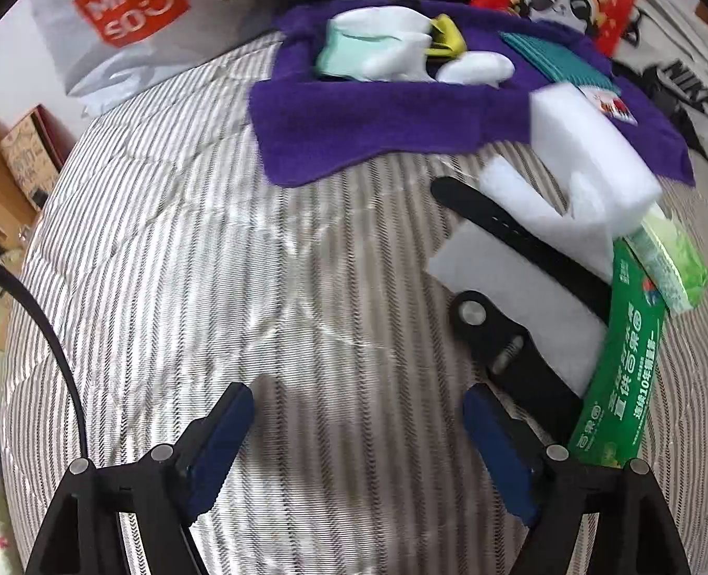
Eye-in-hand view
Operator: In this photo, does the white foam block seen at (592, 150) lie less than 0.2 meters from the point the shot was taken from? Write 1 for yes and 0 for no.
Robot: 1
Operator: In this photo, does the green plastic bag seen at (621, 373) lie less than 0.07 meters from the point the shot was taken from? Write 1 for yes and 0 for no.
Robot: 0
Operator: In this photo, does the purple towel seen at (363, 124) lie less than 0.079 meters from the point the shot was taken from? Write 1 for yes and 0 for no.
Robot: 0
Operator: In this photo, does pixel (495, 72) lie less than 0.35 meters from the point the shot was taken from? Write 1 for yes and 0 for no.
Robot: 1
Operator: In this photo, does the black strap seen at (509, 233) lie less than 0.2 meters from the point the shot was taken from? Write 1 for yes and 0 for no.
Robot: 1
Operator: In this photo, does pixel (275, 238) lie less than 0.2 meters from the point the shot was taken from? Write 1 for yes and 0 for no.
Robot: 1
